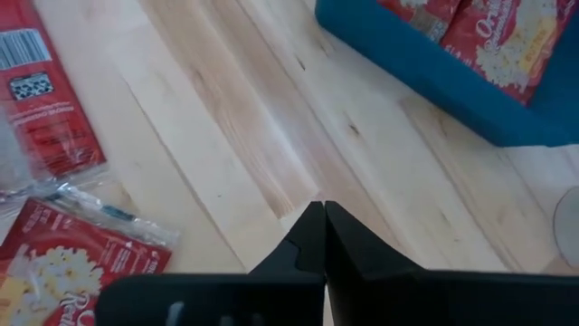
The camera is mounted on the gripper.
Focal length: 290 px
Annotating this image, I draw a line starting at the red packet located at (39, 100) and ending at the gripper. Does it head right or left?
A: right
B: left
A
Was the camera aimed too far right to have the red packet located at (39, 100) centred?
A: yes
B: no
A
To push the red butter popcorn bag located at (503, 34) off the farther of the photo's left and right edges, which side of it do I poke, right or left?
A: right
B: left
A
